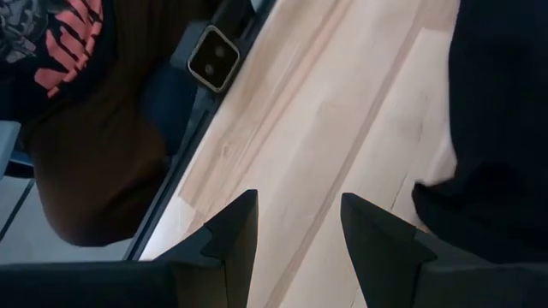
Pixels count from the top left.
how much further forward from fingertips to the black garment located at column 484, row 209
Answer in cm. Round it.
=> Around 3 centimeters forward.
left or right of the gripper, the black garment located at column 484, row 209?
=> Going by the photo, right.
